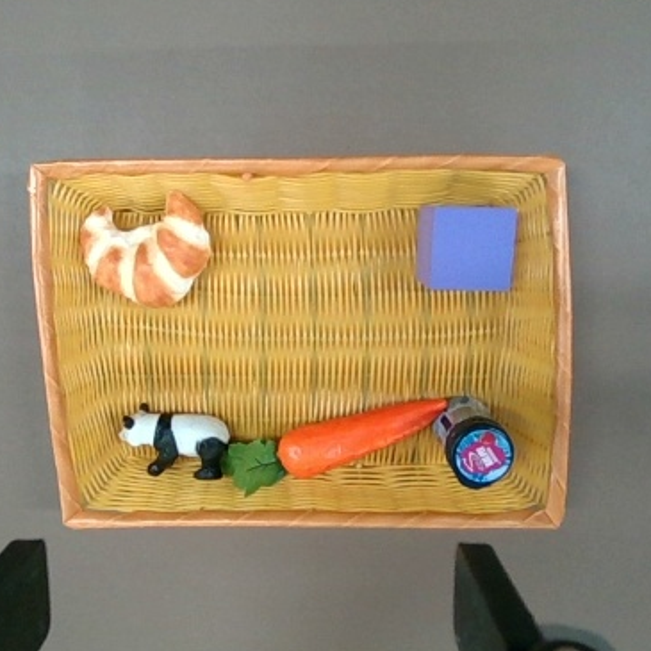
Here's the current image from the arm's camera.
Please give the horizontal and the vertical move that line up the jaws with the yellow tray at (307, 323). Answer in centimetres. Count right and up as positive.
2.0, 2.5
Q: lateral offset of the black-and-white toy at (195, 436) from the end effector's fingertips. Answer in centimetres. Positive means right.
-7.1
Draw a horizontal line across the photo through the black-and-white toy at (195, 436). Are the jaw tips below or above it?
below
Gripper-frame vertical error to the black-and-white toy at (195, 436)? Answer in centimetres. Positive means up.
-6.4
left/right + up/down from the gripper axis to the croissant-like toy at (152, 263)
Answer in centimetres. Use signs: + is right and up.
-9.8, 7.6
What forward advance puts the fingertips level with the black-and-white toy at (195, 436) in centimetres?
39.2
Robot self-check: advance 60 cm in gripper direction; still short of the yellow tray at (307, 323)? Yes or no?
no
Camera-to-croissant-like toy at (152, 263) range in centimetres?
52.6
